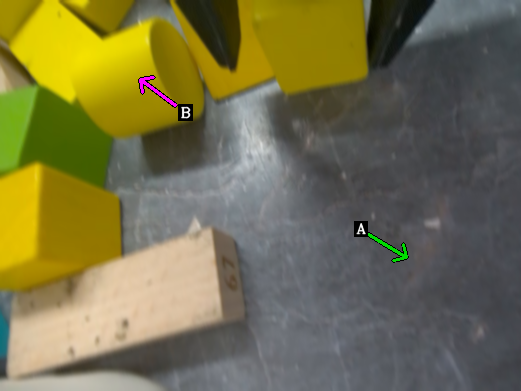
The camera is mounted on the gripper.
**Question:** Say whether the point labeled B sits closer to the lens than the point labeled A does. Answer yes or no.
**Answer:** no

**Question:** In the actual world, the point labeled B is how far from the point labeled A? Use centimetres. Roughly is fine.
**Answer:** 9 cm

